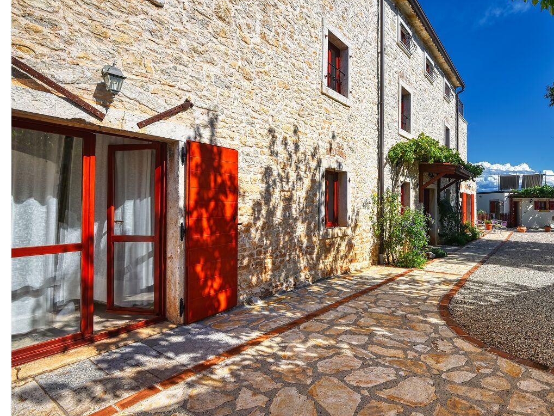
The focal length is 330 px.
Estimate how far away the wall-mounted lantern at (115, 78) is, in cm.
297.9
